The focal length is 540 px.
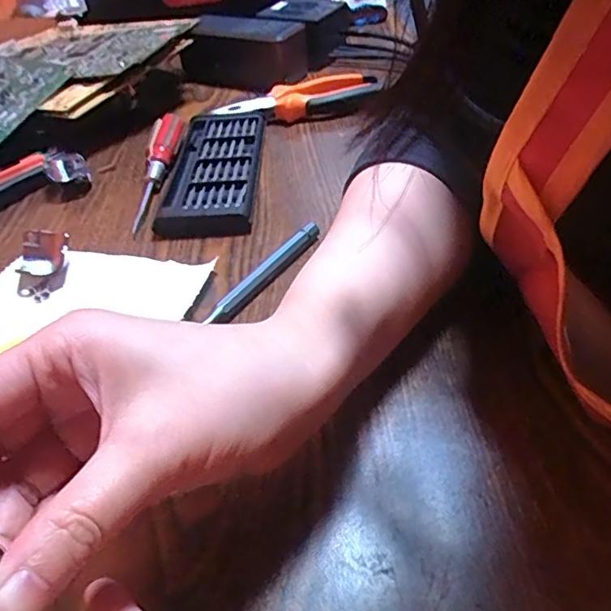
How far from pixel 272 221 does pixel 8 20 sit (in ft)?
2.434

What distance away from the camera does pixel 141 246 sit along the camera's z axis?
0.363 m

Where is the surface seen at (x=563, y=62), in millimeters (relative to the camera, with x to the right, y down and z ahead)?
(80, -75, 167)

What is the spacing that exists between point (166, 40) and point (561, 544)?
494mm

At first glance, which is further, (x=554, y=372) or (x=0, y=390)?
(x=554, y=372)

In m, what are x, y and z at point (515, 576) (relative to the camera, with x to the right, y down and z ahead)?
(0.073, 0.094, 0.188)

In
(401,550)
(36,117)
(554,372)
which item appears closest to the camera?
(401,550)

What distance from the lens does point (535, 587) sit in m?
0.185

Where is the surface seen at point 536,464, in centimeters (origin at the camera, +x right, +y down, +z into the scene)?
(9.4, 6.4, 21.8)

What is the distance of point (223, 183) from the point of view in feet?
1.261

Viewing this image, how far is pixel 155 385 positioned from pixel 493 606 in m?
0.135

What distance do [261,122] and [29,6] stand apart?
2.316 ft

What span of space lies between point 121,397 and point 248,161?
28.7 centimetres

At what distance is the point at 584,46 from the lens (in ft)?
0.533

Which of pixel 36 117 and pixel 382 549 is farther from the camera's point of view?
pixel 36 117

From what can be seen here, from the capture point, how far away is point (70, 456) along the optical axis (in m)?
0.176

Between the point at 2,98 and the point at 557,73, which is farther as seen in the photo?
the point at 2,98

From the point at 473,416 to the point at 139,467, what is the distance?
15.4 centimetres

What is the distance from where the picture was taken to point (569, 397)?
237 mm

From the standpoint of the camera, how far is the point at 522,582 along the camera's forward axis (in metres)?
0.186

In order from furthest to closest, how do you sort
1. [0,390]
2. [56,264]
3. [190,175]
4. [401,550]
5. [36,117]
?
[36,117] → [190,175] → [56,264] → [401,550] → [0,390]

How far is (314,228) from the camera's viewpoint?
34.5 cm

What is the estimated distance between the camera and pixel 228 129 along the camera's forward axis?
448mm
